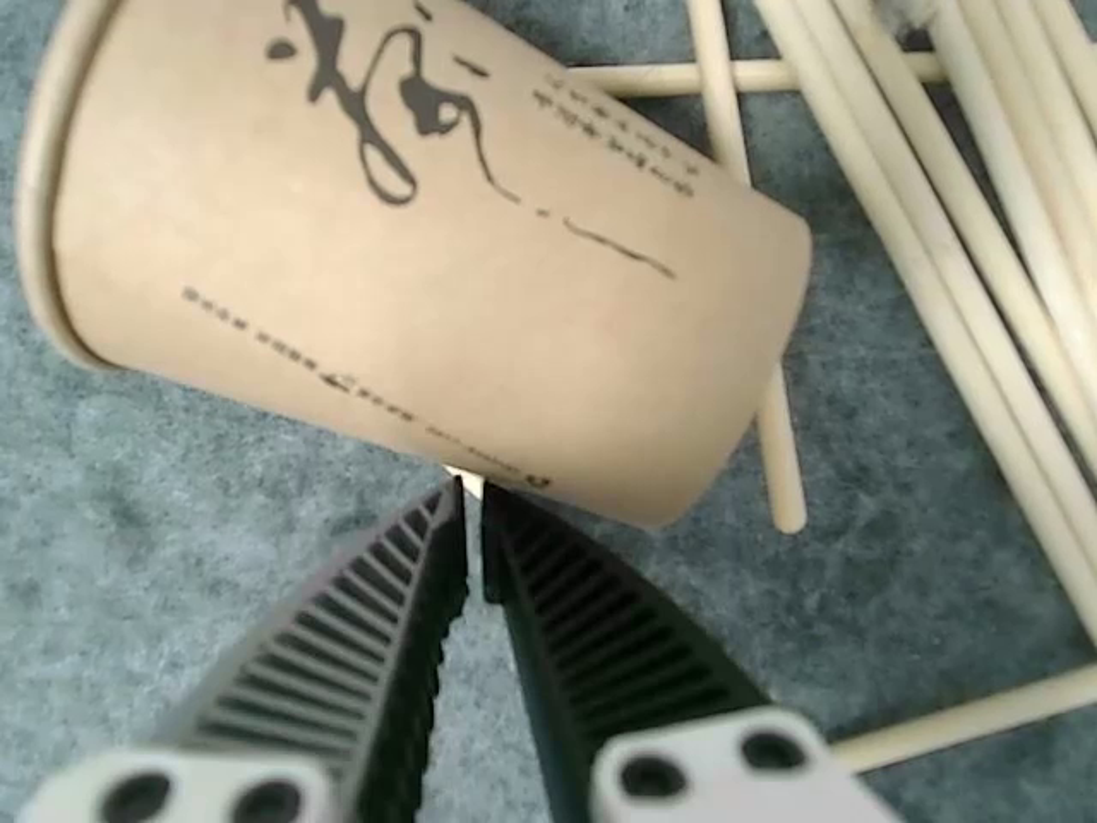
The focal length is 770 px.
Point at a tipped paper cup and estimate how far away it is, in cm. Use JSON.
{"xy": [413, 258], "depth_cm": 8.9}
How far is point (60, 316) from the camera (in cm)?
9.4
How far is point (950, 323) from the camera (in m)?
0.129
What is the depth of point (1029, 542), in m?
0.138
